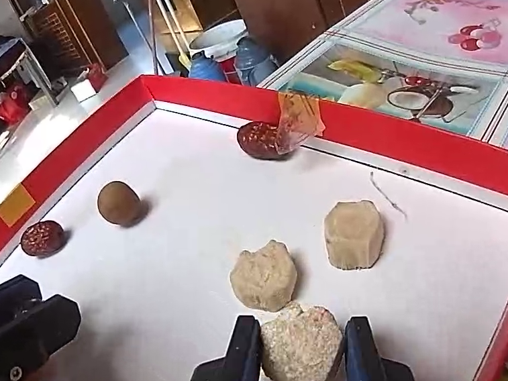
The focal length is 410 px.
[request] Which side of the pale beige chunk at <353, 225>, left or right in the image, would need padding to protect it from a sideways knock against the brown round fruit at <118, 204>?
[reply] left
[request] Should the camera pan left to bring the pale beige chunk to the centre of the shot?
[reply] no
